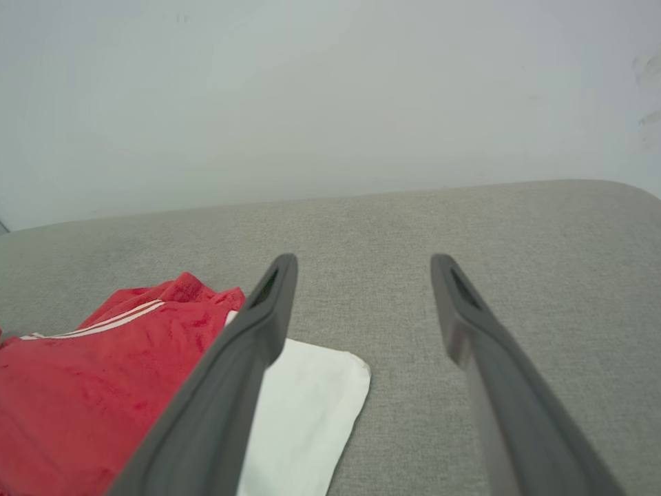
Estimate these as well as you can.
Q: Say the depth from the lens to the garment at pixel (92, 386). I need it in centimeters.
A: 24.5 centimeters
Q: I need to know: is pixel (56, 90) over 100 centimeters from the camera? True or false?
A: false
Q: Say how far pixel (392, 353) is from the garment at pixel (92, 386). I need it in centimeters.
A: 21.8 centimeters
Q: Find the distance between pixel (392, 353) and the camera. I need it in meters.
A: 0.262 meters
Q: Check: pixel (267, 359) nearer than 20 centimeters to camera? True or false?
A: true
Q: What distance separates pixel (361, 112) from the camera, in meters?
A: 0.568 meters
